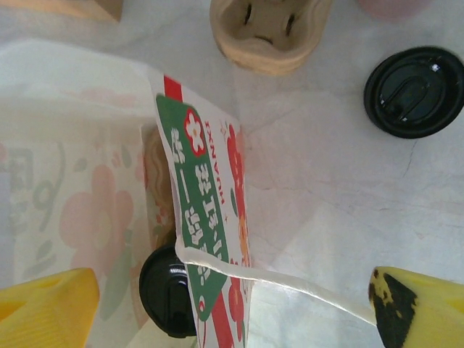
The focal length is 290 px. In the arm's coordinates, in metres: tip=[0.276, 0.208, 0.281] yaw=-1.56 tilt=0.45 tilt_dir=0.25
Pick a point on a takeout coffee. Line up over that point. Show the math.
Takeout coffee: at (165, 291)
Spot straight below the gripper: (256, 199)
Gap right in the picture ≈ -0.079 m
Gap up in the picture ≈ -0.070 m
Picture right, in the arm's axes = (cos(yaw), sin(yaw)) = (cos(-1.56), sin(-1.56)) = (0.011, -1.000)
Picture up, in the arm's axes = (-sin(yaw), cos(yaw)) = (1.000, 0.011)
Move = gap right × picture right + gap up × picture up = -0.079 × (0.011, -1.000) + (-0.070) × (1.000, 0.011) = (-0.071, 0.078) m
Target = tip + move = (0.276, 0.208) + (-0.071, 0.078) = (0.205, 0.286) m
Length of the move = √((-0.071)² + 0.078²) = 0.105 m
Lined up before the move (within 0.02 m)? 0.105 ≥ 0.02, so no
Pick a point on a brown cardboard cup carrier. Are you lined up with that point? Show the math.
Brown cardboard cup carrier: at (268, 32)
Spot straight below the gripper: (256, 199)
Gap right in the picture ≈ 0.016 m
Gap up in the picture ≈ 0.181 m
Picture right, in the arm's axes = (cos(yaw), sin(yaw)) = (cos(-1.56), sin(-1.56)) = (0.011, -1.000)
Picture up, in the arm's axes = (-sin(yaw), cos(yaw)) = (1.000, 0.011)
Move = gap right × picture right + gap up × picture up = 0.016 × (0.011, -1.000) + 0.181 × (1.000, 0.011) = (0.181, -0.014) m
Target = tip + move = (0.276, 0.208) + (0.181, -0.014) = (0.457, 0.194) m
Length of the move = √(0.181² + (-0.014)²) = 0.182 m
Lined up (within 0.02 m)? 0.182 ≥ 0.02, so no
